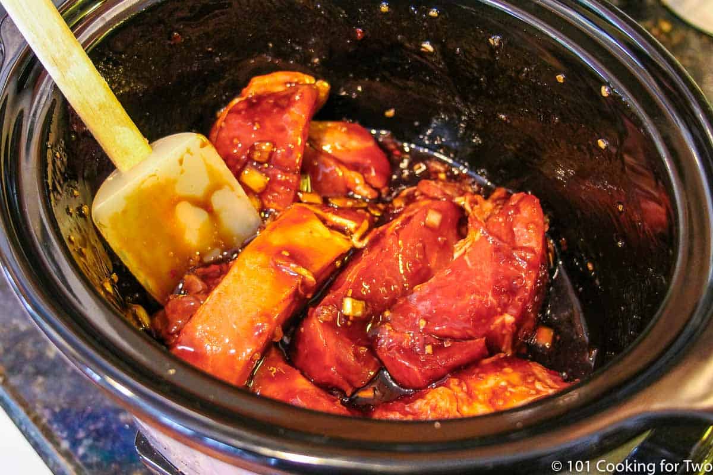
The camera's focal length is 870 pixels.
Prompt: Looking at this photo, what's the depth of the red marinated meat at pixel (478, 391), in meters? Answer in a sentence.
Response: The range from the camera to the red marinated meat at pixel (478, 391) is 0.430 m.

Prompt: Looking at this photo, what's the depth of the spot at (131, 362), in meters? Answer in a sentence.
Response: The range from the camera to the spot at (131, 362) is 0.356 m.

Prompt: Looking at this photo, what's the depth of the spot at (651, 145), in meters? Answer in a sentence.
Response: The range from the camera to the spot at (651, 145) is 0.434 m.

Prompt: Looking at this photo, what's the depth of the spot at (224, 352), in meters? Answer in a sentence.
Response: The range from the camera to the spot at (224, 352) is 0.428 m.

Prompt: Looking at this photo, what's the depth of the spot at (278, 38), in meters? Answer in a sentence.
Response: The range from the camera to the spot at (278, 38) is 0.548 m.

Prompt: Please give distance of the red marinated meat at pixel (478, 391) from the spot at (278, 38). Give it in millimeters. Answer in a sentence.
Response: The red marinated meat at pixel (478, 391) and the spot at (278, 38) are 258 mm apart.

